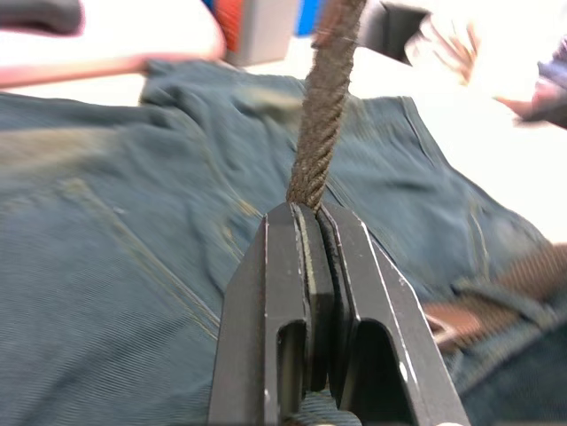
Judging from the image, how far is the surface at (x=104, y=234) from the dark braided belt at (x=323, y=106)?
It comes to 18.2 cm.
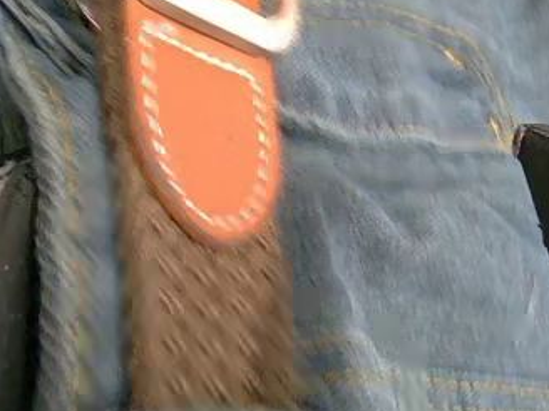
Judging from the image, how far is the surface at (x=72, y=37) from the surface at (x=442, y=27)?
It comes to 12.9 cm.
